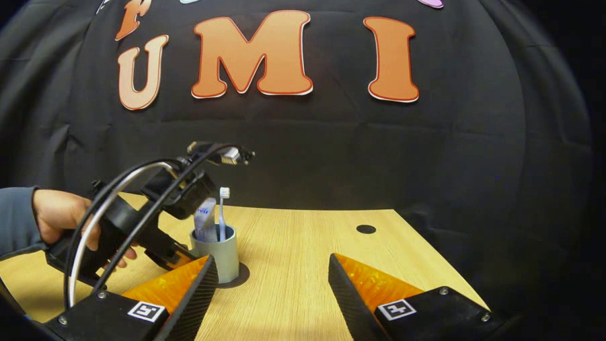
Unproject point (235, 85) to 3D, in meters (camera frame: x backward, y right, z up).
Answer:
(-0.552, -0.185, 0.276)

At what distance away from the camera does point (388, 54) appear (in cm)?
51.5

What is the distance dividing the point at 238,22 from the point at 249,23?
0.040 meters

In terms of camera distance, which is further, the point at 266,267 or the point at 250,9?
the point at 250,9

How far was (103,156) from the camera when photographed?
2.034 feet

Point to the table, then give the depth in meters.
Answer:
[296, 294], 0.318 meters

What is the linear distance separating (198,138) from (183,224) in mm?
306

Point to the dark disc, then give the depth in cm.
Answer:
[237,281], 33.9 cm

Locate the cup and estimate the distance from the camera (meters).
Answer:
(218,252), 0.315 meters

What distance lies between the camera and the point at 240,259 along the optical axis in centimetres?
40.7

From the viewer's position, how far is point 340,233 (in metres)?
0.538

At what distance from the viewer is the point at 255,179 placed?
650 mm

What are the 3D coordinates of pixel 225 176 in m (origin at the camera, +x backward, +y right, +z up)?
(-0.650, -0.242, -0.023)

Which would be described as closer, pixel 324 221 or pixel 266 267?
pixel 266 267

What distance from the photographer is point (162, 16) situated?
47.4 cm

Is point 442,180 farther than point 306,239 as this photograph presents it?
Yes

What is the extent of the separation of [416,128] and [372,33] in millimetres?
348

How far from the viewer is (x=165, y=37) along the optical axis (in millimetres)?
502

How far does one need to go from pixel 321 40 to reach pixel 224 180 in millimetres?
569

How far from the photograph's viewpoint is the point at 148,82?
55.5 centimetres
